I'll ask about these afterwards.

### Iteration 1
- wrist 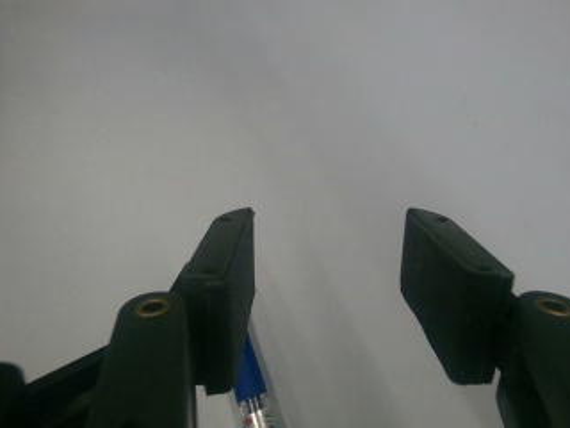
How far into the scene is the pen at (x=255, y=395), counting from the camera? The camera is 143 mm from the pen at (x=255, y=395).
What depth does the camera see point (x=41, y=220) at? About 195 mm.
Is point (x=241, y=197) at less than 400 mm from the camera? Yep.

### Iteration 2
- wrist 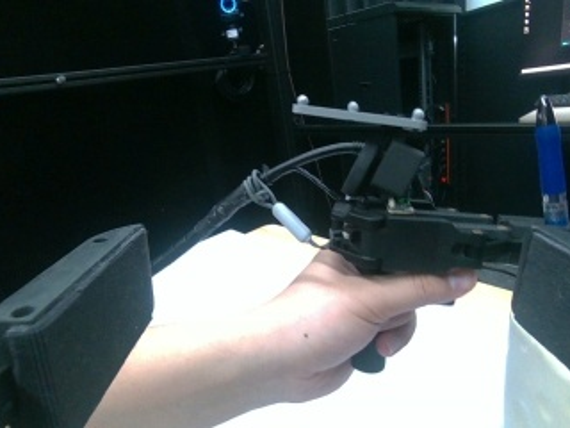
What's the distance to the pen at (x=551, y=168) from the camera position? Its depth is about 218 mm.
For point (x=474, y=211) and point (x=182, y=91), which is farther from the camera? Point (x=474, y=211) is farther.
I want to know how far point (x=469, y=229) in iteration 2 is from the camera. Somewhere near 204 mm.
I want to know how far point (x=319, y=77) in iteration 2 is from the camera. It's about 1534 mm away.
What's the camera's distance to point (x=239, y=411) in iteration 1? Maybe 149 mm.
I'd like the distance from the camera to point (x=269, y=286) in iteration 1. Maybe 174 mm.
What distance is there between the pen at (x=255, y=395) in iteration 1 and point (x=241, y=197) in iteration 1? Around 95 mm, point to point.
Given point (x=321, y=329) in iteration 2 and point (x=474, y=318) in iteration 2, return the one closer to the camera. Point (x=321, y=329) in iteration 2 is in front.
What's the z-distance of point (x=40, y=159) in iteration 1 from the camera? Depth: 216 mm.
